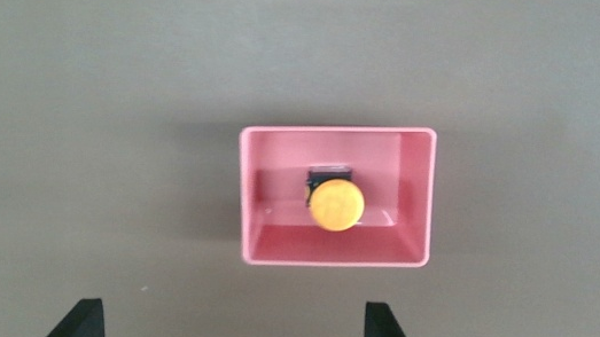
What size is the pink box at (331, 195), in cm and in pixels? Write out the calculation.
True span ≈ 14.4 cm
Edge pixels: (240, 195), (432, 197)
Span in pixels = √((432 − 240)² + (197 − 195)²) = 192 px
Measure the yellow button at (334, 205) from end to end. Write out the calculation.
True span ≈ 3.9 cm
Edge pixels: (310, 205), (364, 205)
Span in pixels = 364 − 310 = 54 px
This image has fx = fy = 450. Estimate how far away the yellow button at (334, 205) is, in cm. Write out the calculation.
Distance = focal length × true span ÷ span in pixels = 450 × 3.9 ÷ 54 = 32.5 cm
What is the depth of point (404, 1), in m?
0.376
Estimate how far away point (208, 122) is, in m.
0.402
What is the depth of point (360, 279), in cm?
42.0
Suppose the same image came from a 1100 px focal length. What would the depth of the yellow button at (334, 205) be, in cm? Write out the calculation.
Distance = focal length × true span ÷ span in pixels = 1100 × 3.9 ÷ 54 = 79.4 cm
